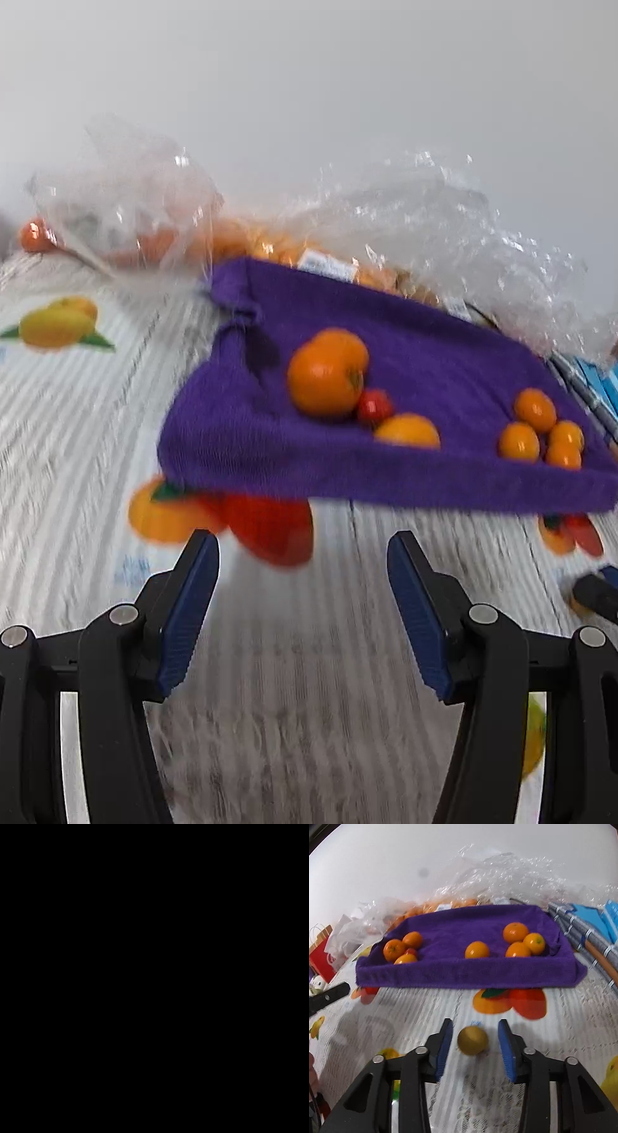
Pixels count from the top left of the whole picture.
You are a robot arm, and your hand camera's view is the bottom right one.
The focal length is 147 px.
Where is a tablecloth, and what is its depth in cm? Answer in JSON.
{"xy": [580, 1026], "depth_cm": 12.1}
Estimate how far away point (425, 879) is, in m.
0.379
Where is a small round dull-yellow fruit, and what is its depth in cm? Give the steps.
Position in the image: (472, 1040)
Edges: (457, 1045), (488, 1034)
Apparent size = √((488 − 457)² + (1045 − 1034)²) = 33 px
Real size ≈ 2.7 cm
Depth = focal length × real size ÷ apparent size = 147 × 2.7 ÷ 33 = 12.0 cm
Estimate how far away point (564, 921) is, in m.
0.211
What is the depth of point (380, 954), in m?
0.239
